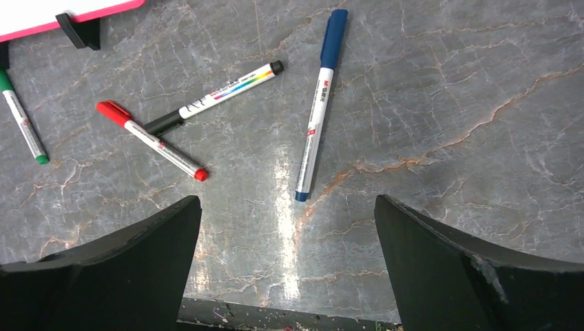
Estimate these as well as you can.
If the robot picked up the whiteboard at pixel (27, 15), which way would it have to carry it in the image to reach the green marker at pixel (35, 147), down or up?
down

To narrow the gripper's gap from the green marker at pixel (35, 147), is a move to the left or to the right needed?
left

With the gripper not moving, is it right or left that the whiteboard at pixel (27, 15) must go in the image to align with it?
right

